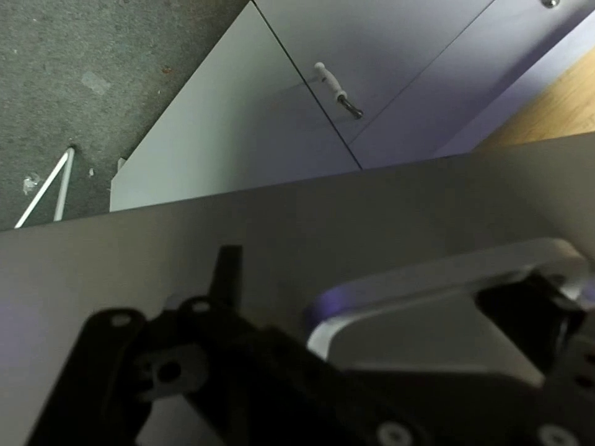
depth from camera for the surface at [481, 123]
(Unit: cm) 42.0 centimeters
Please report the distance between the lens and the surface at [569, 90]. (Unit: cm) 40.5 centimeters
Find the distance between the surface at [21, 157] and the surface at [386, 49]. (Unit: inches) 46.5 inches
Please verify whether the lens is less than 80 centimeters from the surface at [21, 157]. no
